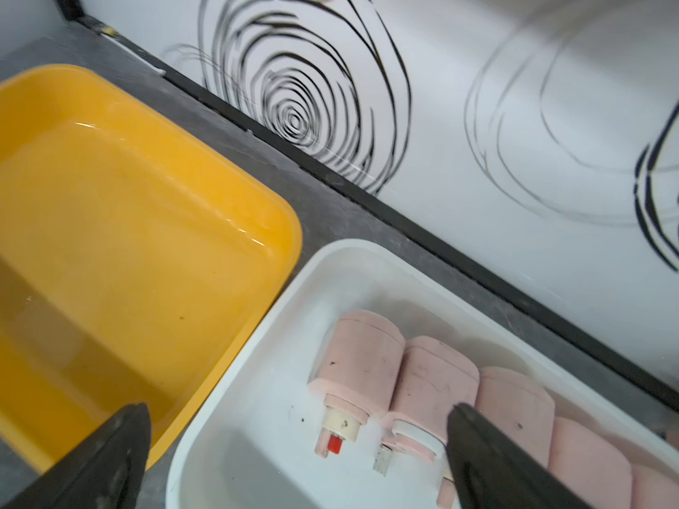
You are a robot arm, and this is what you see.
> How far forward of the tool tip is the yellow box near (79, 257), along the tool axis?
21.4 centimeters.
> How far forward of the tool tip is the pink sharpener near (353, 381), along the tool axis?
8.8 centimeters.
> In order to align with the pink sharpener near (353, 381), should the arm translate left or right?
Right.
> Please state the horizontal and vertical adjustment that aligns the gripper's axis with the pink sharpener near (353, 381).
Right by 3.8 centimeters and down by 8.6 centimeters.
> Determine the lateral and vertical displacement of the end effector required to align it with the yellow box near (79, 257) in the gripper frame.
Left by 22.5 centimeters and down by 6.6 centimeters.
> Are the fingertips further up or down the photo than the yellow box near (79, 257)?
Down.
